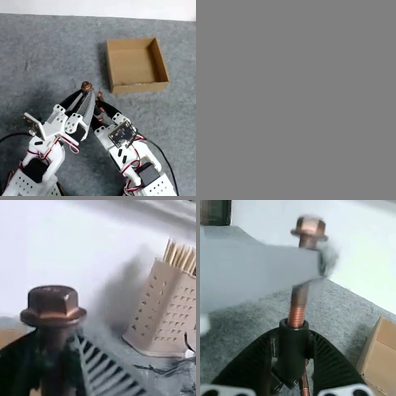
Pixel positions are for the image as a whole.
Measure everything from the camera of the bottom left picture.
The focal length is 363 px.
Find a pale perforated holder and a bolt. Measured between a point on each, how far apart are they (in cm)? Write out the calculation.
Pale perforated holder: at (177, 306), depth ≈ 59.3 cm
Bolt: at (54, 373), depth ≈ 11.1 cm
Difference in the image plane ≈ 18.5 cm
Depth difference = 59.3 - 11.1 = 48.2 cm
Distance = √(difference in the image plane² + depth difference²) = √(18.5² + 48.2²) = 51.6 cm
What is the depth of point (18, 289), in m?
0.552
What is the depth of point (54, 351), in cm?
11.4
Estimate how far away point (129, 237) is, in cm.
62.8
